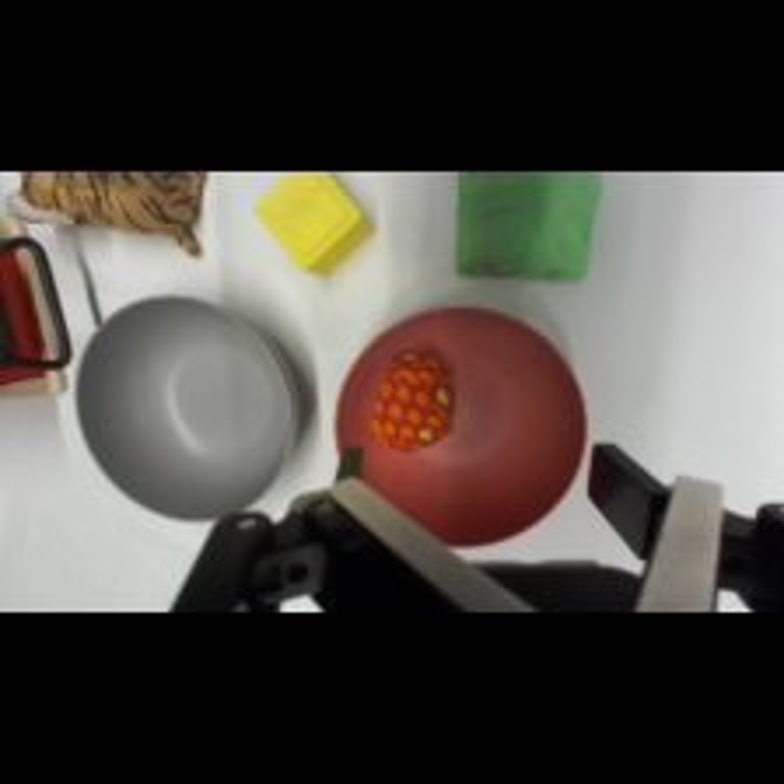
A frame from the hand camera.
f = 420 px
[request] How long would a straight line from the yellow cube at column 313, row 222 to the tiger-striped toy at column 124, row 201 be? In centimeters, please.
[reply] 13.3 cm.
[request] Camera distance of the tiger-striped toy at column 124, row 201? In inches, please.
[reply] 11.5 in.
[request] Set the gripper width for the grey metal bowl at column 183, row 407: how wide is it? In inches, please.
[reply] 6.7 in.
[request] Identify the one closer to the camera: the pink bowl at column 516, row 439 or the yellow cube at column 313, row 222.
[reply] The yellow cube.
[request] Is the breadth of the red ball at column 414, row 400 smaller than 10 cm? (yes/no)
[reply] Yes.
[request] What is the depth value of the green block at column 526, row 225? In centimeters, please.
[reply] 27.1 cm.
